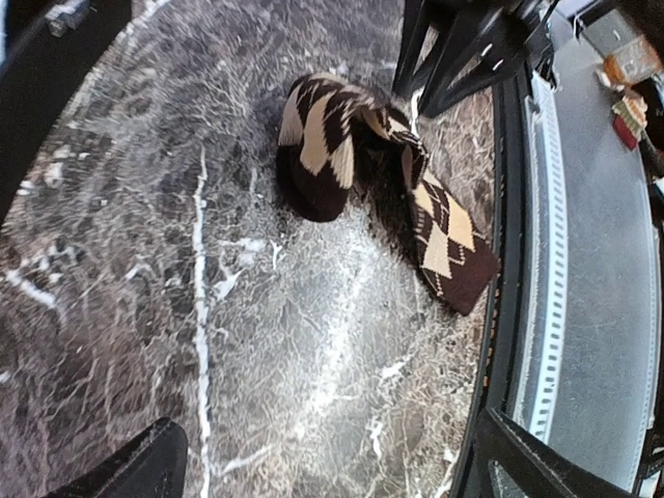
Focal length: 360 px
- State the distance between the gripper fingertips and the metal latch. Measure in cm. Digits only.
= 22.5
